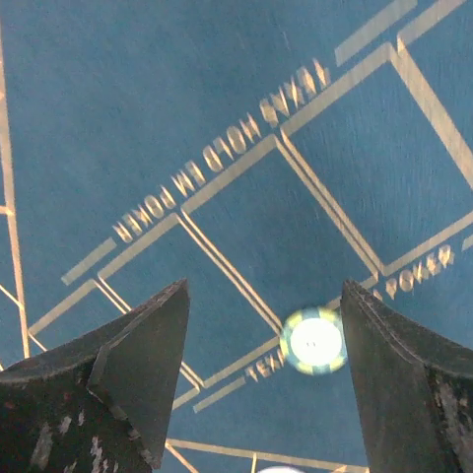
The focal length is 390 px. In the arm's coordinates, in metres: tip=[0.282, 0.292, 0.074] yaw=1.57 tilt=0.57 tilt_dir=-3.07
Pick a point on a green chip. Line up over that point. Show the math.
Green chip: pixel (311, 337)
Going straight down, the gripper lands at: (272, 246)
Gap right in the picture ≈ 0.020 m
Gap up in the picture ≈ -0.053 m
Picture right, in the arm's axes = (cos(yaw), sin(yaw)) = (cos(1.57), sin(1.57)) = (0.001, 1.000)
Picture up, in the arm's axes = (-sin(yaw), cos(yaw)) = (-1.000, 0.001)
Move = gap right × picture right + gap up × picture up = 0.020 × (0.001, 1.000) + (-0.053) × (-1.000, 0.001) = (0.053, 0.020) m
Goal = tip + move = (0.282, 0.292) + (0.053, 0.020) = (0.335, 0.312) m
Length of the move = √(0.053² + 0.020²) = 0.057 m
Lined up before moving (within 0.02 m)? 0.057 ≥ 0.02, so no
